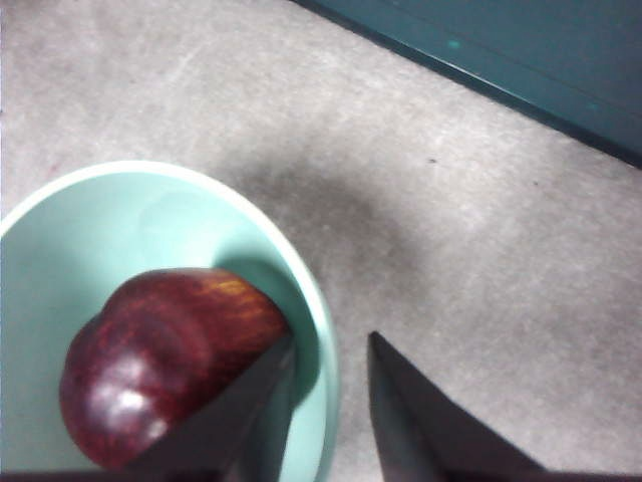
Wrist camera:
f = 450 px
Q: Pixel (502,193) from pixel (626,121), distance? (in mm)
A: 42
Q: Measure pixel (577,344) to pixel (574,149), straight line. (in mm)
A: 63
Q: Calculate the distance from pixel (94,334) to pixel (113,88). (in mm)
A: 121
Q: From the camera, how far is pixel (113,88)? (in mm)
A: 194
Q: Tell me which of pixel (502,193) and pixel (173,99) sits nearer to the lens.
A: pixel (502,193)
Q: How far back from the lens is pixel (574,149)? (in mm)
A: 148
